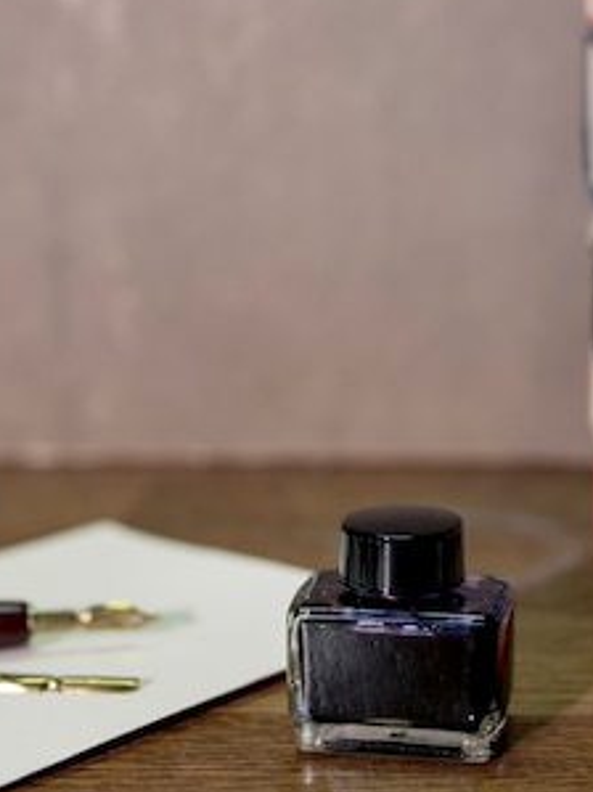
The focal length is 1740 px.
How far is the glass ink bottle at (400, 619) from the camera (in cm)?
56.2
